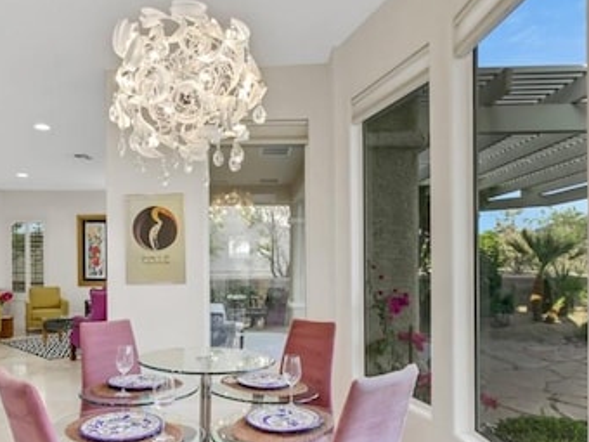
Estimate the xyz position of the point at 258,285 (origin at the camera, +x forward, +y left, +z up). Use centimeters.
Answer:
(433, 35, -62)

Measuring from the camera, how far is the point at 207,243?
13.2 feet

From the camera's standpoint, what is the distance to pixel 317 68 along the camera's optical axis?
13.6 feet

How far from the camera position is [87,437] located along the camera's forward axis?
1621mm

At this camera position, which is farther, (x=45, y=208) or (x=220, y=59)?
(x=45, y=208)

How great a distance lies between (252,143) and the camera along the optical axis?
4172 mm

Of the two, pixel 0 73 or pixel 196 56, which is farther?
pixel 0 73

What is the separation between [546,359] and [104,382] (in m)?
2.26

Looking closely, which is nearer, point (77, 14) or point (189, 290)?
point (77, 14)

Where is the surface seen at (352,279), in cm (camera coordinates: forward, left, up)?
(366, -43, -47)

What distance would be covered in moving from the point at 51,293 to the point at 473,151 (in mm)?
8934

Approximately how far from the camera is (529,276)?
7.42 ft

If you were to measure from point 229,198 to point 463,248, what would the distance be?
2355 mm

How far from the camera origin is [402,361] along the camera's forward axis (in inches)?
130

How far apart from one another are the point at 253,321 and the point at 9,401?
10.4 ft

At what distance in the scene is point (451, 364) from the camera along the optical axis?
2518 millimetres

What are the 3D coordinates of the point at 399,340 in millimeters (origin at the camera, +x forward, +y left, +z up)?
(3354, -724, -866)

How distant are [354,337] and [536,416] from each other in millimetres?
1627

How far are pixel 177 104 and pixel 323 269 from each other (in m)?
2.04

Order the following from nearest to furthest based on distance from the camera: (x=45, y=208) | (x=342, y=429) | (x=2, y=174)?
(x=342, y=429)
(x=2, y=174)
(x=45, y=208)

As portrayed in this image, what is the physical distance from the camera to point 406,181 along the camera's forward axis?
335cm

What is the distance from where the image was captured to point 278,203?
4.37m

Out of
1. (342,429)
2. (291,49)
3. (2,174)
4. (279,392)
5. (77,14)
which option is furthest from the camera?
(2,174)
